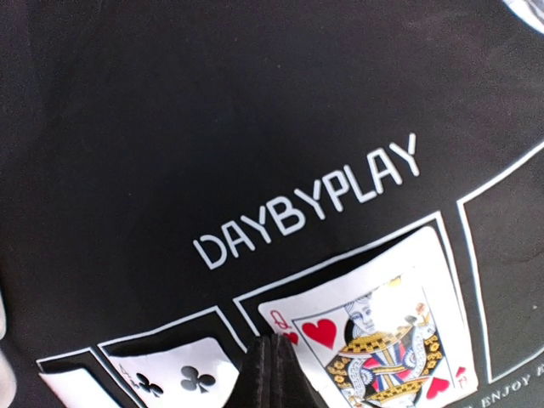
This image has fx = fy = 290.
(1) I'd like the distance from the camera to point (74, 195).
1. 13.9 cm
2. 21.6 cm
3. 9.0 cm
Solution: 3
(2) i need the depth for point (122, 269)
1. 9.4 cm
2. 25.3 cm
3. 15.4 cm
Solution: 1
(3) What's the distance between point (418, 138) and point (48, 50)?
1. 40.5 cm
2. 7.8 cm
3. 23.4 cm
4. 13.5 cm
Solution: 4
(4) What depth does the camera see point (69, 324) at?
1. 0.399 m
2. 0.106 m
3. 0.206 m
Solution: 2
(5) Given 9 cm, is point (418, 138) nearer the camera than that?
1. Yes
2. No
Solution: 1
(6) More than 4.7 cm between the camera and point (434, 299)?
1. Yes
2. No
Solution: 1
